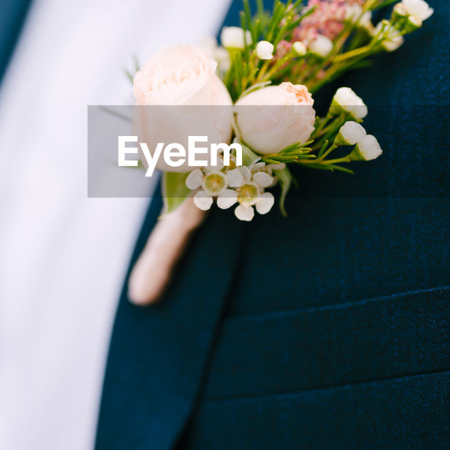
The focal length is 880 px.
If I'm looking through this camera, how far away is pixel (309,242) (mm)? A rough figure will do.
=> 300 millimetres.
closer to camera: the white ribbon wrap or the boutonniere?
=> The boutonniere.
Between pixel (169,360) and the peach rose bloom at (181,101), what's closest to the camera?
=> The peach rose bloom at (181,101).
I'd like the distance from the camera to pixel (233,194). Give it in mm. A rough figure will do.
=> 259 millimetres.
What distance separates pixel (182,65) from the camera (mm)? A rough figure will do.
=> 264 millimetres.
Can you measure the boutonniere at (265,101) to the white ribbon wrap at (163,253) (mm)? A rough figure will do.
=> 78 millimetres.
